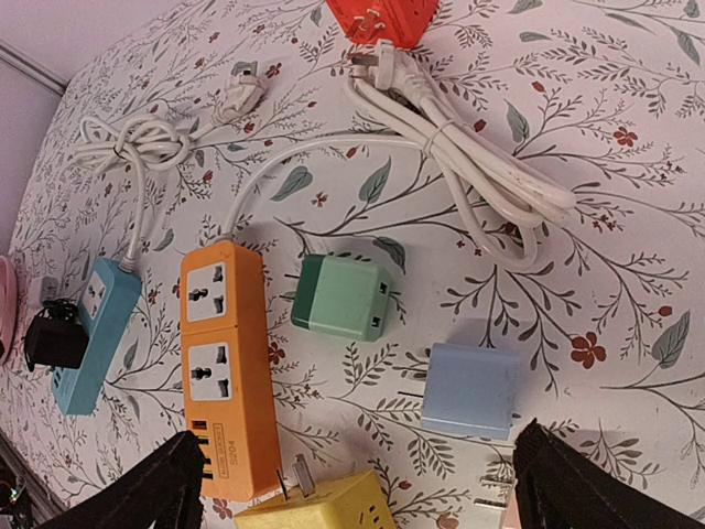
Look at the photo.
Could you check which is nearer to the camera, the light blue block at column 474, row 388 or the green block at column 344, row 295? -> The light blue block is in front.
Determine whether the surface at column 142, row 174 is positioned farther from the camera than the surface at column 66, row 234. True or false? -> False
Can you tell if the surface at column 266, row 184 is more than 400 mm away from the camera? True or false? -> False
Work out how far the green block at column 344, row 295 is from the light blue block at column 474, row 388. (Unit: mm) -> That's roughly 78 mm.
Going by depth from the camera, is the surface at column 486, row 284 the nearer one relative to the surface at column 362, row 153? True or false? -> True
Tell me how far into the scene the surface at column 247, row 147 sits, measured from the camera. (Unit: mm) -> About 281 mm from the camera.
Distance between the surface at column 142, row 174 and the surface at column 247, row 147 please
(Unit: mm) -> Close to 110 mm.
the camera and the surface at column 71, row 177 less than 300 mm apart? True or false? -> False
